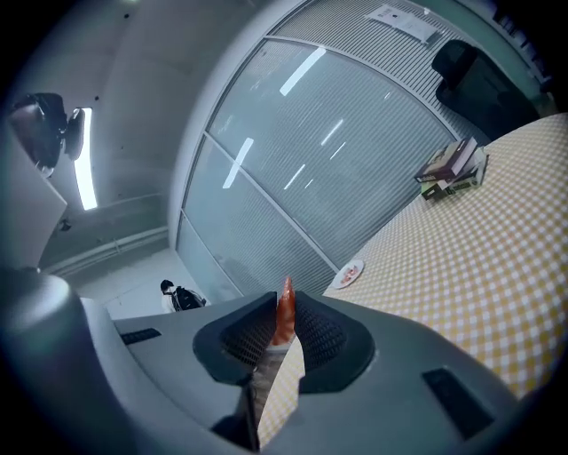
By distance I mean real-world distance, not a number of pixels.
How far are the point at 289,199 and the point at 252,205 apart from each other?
32.8 centimetres

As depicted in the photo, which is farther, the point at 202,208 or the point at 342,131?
the point at 202,208

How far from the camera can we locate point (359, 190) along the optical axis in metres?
0.676

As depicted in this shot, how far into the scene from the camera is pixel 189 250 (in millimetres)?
1794

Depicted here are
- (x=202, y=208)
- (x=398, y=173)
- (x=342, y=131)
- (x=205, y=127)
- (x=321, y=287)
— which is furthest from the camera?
(x=202, y=208)

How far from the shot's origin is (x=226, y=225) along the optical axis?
48.55 inches

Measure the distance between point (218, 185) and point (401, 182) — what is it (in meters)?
1.384

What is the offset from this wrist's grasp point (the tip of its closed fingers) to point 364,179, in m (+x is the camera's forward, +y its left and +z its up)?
(0.542, -0.444, 0.309)

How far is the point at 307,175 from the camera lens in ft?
2.590

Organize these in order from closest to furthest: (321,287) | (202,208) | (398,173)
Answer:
(398,173), (321,287), (202,208)

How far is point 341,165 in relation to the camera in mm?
687

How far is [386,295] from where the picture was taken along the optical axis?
255 mm

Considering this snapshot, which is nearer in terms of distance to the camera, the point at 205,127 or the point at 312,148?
the point at 312,148

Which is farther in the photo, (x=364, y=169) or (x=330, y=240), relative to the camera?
(x=330, y=240)

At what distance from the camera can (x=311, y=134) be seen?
70.9 centimetres

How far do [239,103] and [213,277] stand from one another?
1.971 metres

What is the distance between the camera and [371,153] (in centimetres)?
59.5

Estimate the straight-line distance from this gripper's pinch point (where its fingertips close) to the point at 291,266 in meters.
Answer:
0.947

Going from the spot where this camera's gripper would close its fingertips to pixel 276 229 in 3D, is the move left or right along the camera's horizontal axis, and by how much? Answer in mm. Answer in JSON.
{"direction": "left", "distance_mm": 52}

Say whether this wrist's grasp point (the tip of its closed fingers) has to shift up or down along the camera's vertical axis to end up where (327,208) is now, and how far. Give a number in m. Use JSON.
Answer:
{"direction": "up", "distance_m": 0.159}

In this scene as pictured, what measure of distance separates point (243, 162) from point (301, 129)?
504 mm

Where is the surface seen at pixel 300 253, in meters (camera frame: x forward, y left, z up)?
(0.952, -0.116, -0.202)

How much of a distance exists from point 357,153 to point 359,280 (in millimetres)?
640

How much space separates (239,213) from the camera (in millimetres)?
1123

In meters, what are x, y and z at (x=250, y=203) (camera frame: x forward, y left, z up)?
(1.041, 0.268, 0.174)

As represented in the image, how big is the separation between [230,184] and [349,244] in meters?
1.042

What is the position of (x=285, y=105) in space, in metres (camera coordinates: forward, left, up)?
(0.715, -0.006, 0.802)
